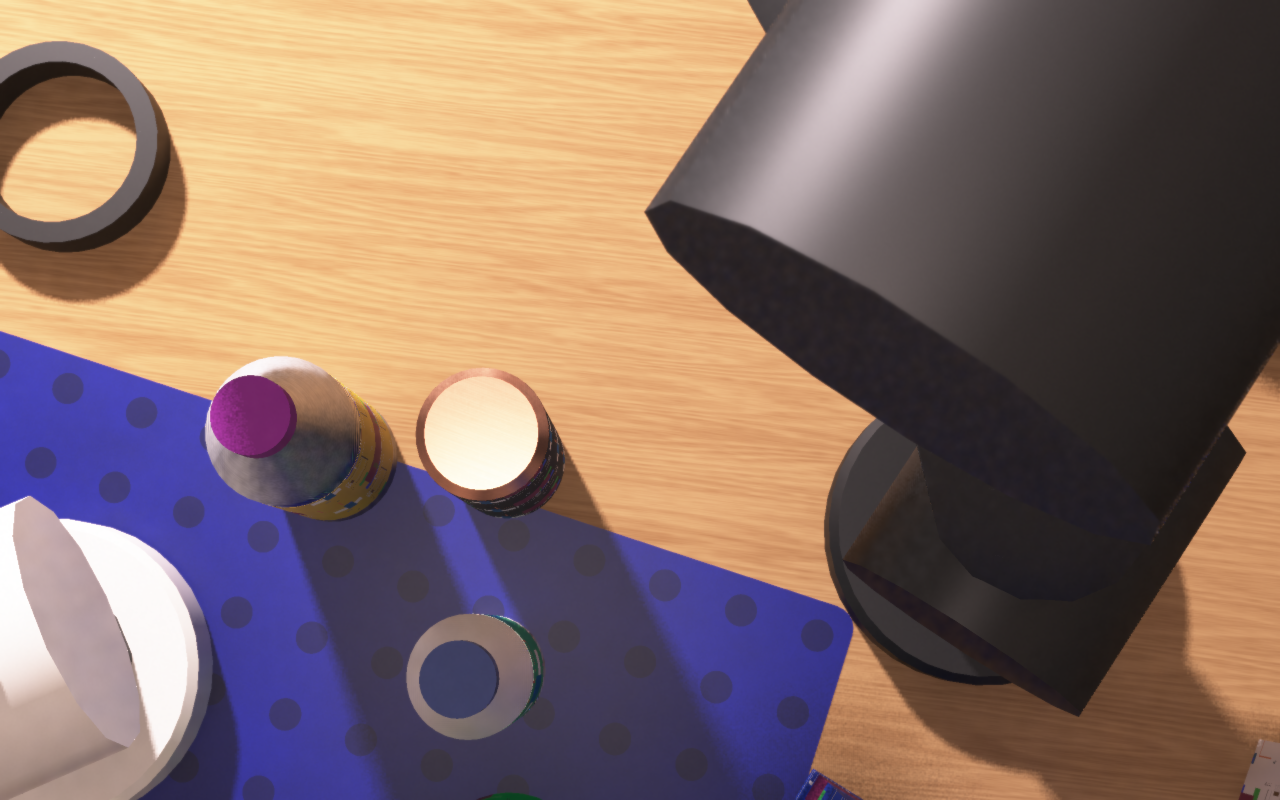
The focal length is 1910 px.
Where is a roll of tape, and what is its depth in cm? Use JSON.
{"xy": [143, 167], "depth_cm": 88.2}
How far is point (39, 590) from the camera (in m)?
0.696
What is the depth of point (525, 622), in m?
0.879
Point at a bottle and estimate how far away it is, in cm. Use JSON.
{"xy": [474, 675], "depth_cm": 73.9}
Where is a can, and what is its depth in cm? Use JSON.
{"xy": [490, 443], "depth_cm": 75.4}
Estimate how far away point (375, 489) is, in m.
0.856
